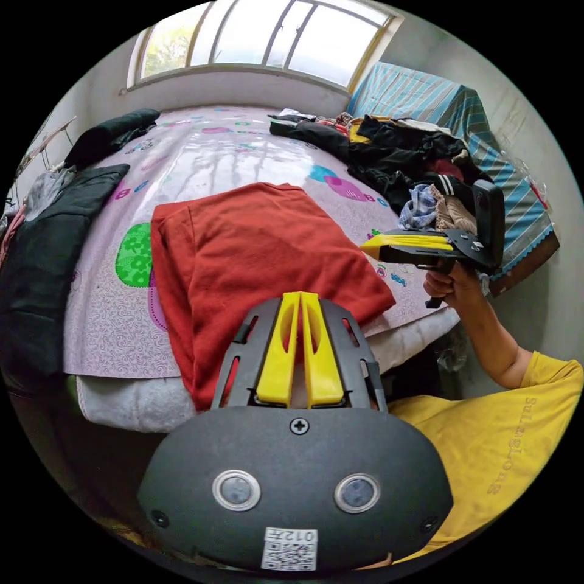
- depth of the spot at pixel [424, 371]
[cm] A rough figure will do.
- I'd say 56 cm.
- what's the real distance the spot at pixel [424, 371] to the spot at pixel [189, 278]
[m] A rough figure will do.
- Around 0.87 m.
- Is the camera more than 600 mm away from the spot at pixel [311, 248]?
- nope
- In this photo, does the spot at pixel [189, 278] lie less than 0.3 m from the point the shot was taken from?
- yep
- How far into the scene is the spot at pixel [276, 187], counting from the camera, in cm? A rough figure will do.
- 37 cm.
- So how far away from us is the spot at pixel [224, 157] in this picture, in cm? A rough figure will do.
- Around 45 cm.
